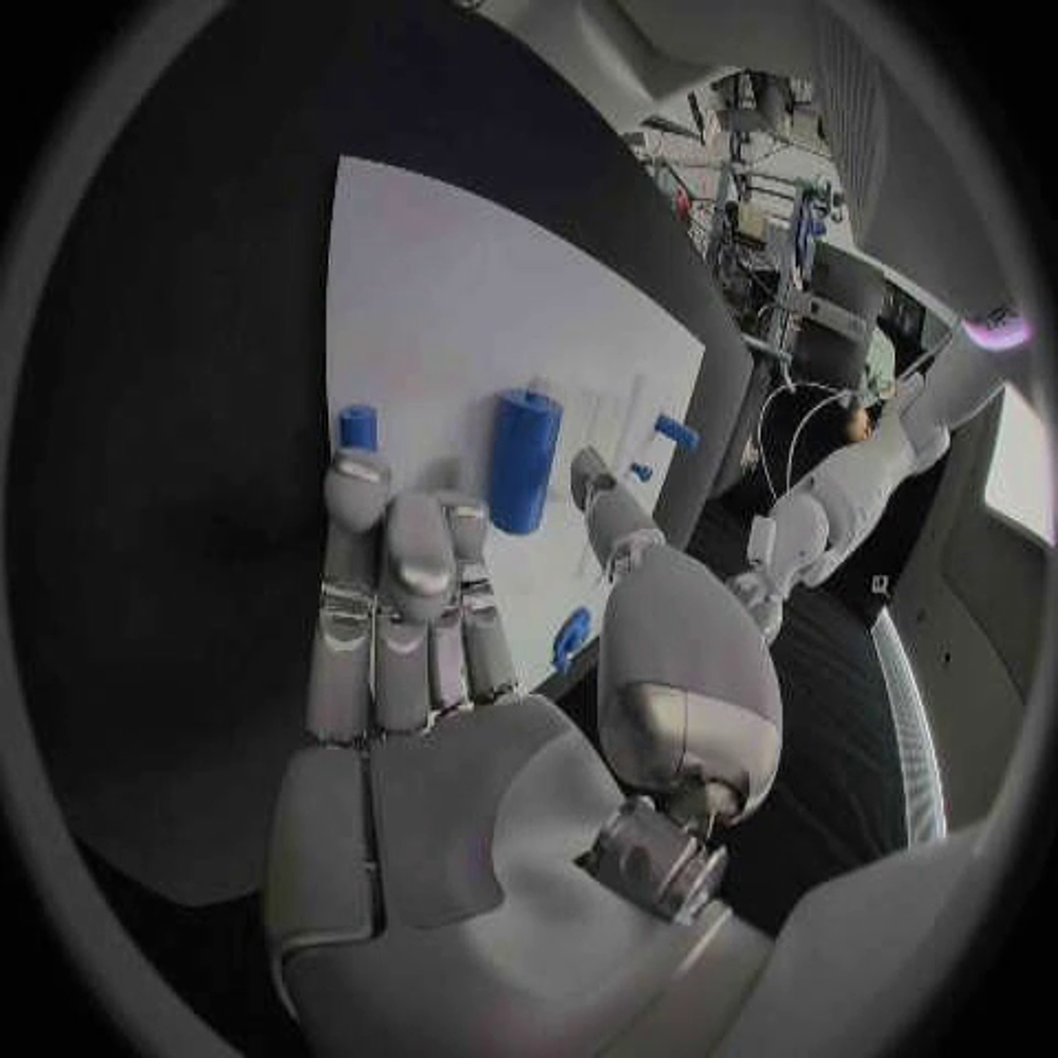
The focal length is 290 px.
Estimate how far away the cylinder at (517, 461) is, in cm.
15.2
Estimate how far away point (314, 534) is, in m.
0.12
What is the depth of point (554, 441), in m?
0.15
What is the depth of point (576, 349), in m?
0.17
